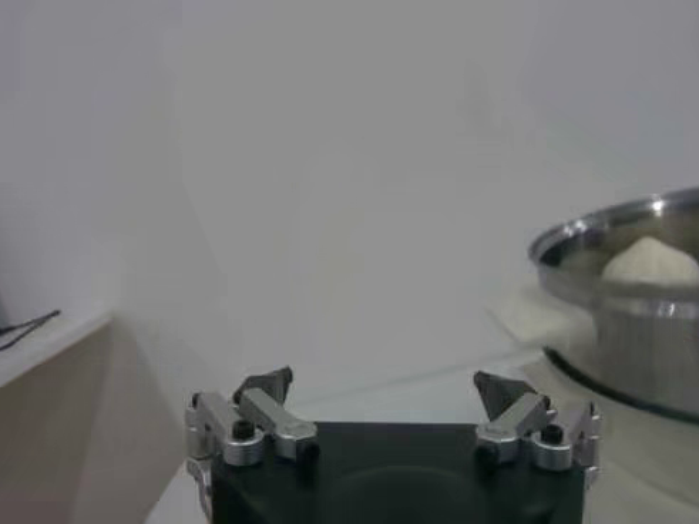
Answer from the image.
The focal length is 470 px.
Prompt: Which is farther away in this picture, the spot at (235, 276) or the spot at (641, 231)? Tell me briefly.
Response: The spot at (235, 276), by depth.

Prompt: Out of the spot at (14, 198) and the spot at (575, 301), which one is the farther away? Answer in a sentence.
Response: I think the spot at (14, 198).

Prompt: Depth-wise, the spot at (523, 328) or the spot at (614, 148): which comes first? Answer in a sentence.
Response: The spot at (523, 328) is nearer the lens.

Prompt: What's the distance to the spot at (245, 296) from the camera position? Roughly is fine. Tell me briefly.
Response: Approximately 0.65 meters.

